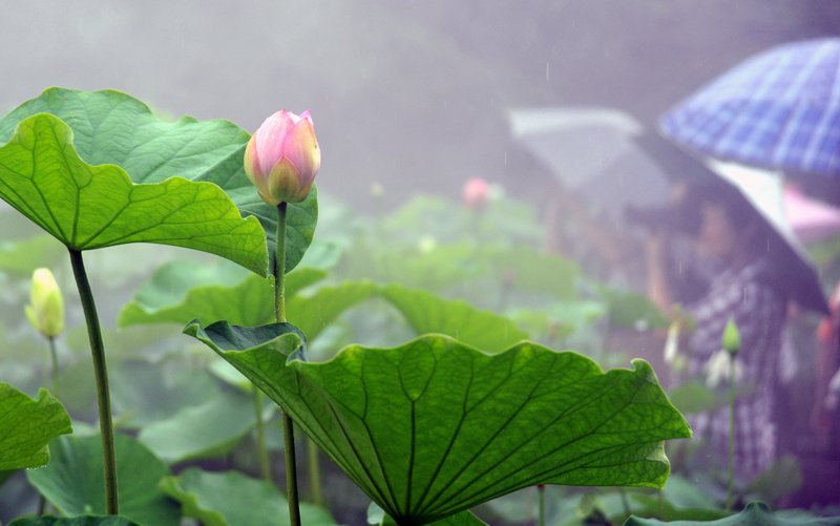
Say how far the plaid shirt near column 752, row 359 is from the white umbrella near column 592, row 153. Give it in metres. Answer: Roughly 1.28 m.
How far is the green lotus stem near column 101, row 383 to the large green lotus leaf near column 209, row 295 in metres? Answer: Roughly 0.38 m.
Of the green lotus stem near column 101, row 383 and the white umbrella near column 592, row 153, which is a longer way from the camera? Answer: The white umbrella.
